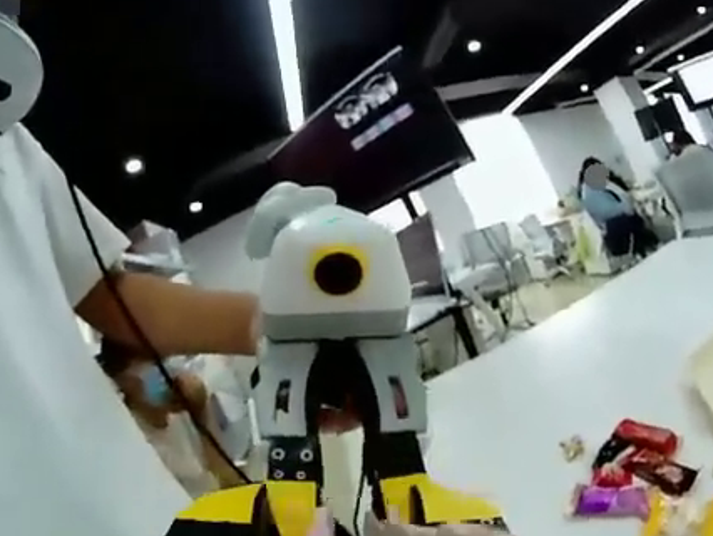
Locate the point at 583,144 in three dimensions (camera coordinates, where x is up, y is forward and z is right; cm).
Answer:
(228.6, 497.9, 389.7)

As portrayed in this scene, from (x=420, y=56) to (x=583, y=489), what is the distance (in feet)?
12.897

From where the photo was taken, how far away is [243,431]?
2.876 metres

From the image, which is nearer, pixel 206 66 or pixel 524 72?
pixel 206 66

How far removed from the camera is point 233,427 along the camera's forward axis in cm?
297.4

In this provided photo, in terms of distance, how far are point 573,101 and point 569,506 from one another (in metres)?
6.823

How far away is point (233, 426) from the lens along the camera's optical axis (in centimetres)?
303.5

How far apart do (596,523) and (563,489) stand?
0.208ft

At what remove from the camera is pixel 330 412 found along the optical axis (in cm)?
19.8

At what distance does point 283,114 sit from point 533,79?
344.3cm

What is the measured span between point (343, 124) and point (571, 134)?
19.255 feet

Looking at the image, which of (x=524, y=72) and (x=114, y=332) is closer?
(x=114, y=332)

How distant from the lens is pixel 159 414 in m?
0.672

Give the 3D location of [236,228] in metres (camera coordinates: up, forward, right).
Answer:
(0.563, 4.584, -1.598)

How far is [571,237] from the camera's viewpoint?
3.781 m

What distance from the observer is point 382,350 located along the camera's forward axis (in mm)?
184

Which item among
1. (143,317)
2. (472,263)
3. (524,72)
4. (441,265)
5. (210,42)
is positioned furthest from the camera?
(524,72)

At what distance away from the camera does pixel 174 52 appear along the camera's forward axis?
205.2 cm

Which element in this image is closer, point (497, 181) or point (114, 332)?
point (114, 332)

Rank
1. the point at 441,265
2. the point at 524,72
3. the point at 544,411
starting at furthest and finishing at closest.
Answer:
1. the point at 524,72
2. the point at 441,265
3. the point at 544,411

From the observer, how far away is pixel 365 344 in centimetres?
18.7

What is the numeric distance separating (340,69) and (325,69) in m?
0.165

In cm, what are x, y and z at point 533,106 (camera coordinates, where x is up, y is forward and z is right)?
(284.6, 504.7, 297.0)
